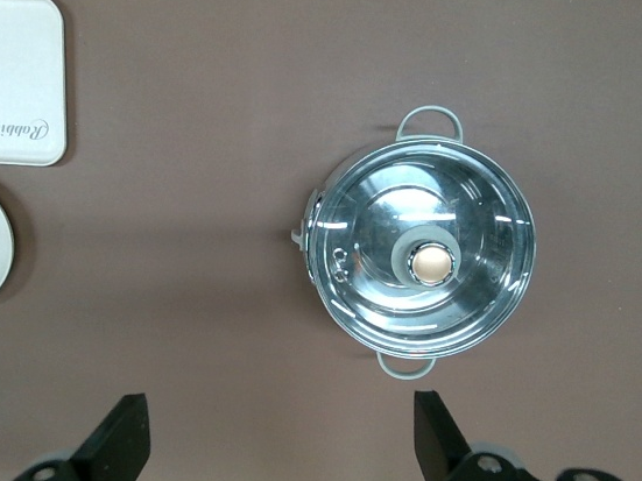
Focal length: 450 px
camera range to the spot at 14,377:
0.67 m
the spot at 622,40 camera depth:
0.57 m
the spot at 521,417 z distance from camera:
0.66 m
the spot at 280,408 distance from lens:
0.67 m
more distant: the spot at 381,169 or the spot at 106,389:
the spot at 106,389
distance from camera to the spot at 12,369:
0.67 m
